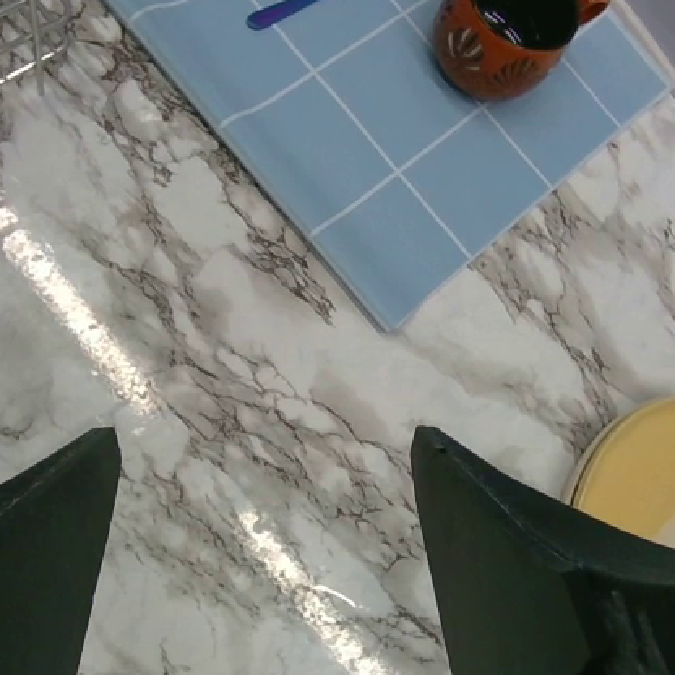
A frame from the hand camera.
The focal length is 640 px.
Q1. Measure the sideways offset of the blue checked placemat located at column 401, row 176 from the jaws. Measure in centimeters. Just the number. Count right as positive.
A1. 7.9

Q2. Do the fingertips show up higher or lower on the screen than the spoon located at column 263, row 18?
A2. lower

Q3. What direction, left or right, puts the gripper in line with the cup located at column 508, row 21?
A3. right

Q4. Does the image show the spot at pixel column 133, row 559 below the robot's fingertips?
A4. yes

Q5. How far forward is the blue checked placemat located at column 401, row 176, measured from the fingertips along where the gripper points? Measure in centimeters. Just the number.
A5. 26.3

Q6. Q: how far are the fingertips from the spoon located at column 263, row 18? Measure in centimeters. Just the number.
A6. 34.2

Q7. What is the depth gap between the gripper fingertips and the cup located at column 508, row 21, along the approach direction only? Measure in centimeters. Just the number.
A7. 34.7

